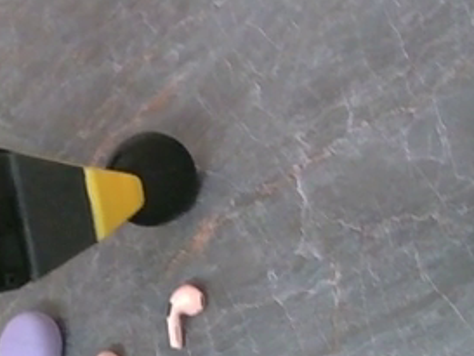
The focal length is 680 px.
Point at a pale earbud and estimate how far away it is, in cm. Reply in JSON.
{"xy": [186, 303], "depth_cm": 34.0}
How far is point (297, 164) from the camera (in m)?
0.33
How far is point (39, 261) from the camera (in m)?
0.31
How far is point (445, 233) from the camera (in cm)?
27.2
